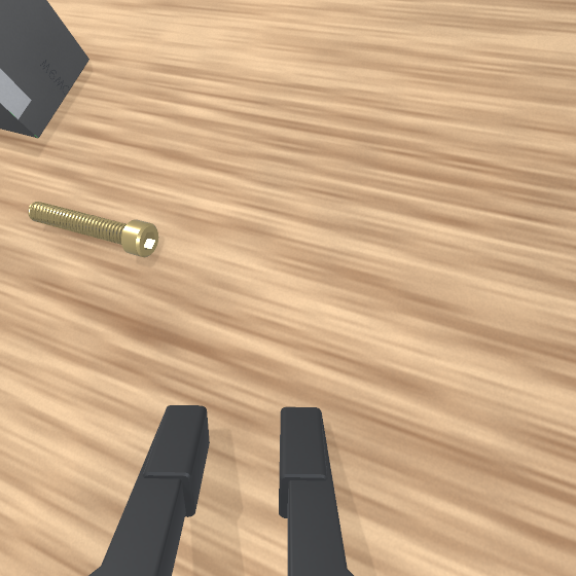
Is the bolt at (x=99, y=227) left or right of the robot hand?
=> From what I can see, left.
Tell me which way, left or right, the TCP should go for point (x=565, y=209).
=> Right, that's it.
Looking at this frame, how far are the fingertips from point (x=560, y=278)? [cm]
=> 10.2 cm away.
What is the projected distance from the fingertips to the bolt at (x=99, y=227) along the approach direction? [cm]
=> Roughly 5.7 cm.
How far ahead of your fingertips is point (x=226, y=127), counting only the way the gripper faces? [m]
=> About 0.093 m.
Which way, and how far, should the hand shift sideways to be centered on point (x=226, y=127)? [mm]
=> Approximately 12 mm to the left.
